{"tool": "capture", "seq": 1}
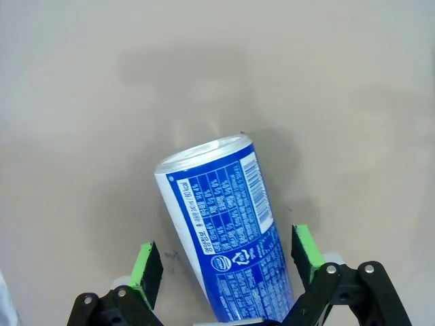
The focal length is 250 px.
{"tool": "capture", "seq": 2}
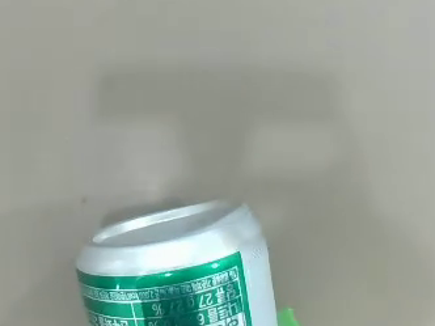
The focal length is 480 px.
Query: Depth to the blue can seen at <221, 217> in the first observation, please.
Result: Approximately 0.107 meters.
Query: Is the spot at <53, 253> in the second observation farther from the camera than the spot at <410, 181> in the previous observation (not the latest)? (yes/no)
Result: No.
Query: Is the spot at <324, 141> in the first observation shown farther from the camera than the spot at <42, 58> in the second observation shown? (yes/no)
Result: Yes.
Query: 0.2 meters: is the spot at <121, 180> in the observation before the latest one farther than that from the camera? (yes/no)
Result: No.
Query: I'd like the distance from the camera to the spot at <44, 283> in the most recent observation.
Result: Approximately 0.140 meters.
